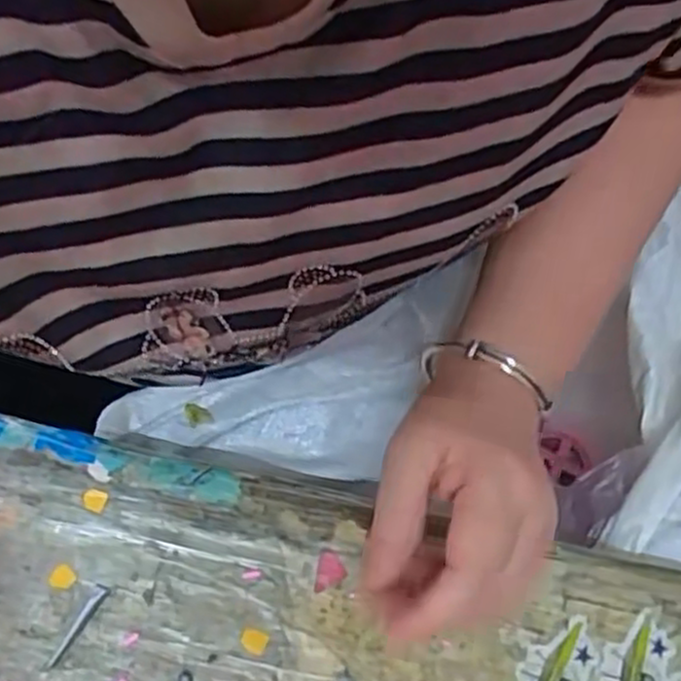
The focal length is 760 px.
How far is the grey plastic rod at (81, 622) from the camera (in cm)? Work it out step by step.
Edges: (106, 586), (47, 669)
True span ≈ 4.6 cm
Apparent span = √((106 - 47)² + (669 - 586)²) = 102 px
Distance = focal length · true span / apparent span = 760 · 4.6 / 102 = 34.3 cm
